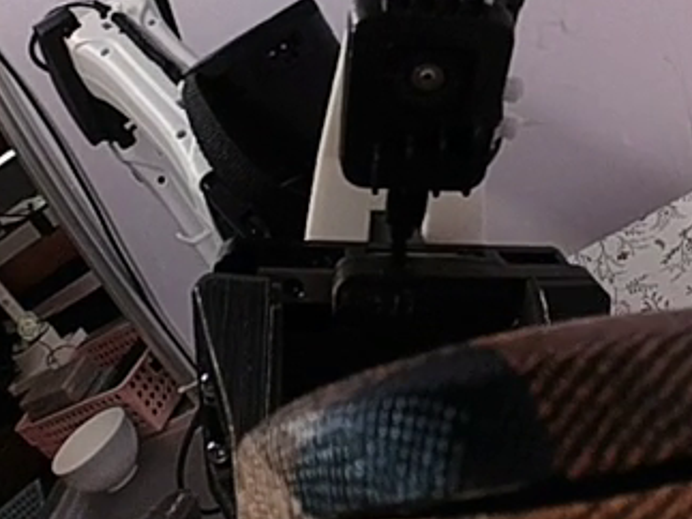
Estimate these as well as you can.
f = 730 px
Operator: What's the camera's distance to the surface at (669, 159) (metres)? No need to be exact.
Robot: About 0.75 m.
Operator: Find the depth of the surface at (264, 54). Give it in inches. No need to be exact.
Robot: About 9 in.
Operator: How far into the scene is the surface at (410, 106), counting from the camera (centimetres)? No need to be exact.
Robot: About 16 cm.
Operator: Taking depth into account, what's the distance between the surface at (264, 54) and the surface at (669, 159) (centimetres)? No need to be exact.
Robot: About 64 cm.
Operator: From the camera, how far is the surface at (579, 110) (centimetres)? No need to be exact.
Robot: About 74 cm.
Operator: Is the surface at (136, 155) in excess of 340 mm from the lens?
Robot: Yes.
